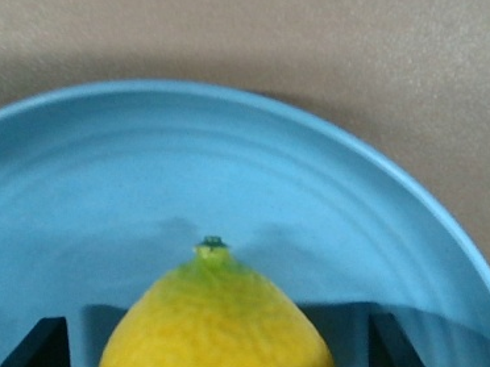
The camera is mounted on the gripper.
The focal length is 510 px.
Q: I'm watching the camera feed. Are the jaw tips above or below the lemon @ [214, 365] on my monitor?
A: above
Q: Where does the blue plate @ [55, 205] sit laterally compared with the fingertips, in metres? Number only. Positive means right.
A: -0.046
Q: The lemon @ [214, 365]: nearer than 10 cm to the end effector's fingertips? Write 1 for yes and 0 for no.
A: 1
